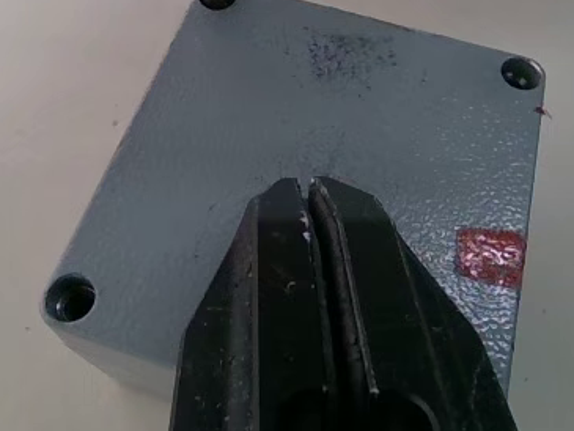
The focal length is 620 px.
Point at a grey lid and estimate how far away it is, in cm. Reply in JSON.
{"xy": [356, 123], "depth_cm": 11.3}
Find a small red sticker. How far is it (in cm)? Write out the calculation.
Position in the image: (488, 255)
Opposite edges: (456, 255), (524, 260)
Apparent size = √((524 − 456)² + (260 − 255)²) = 68 px
Actual size ≈ 1.1 cm
Distance = focal length × actual size / apparent size = 620 × 1.1 / 68 = 10.0 cm
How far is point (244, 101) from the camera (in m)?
0.12
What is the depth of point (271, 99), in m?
0.12
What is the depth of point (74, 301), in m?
0.11
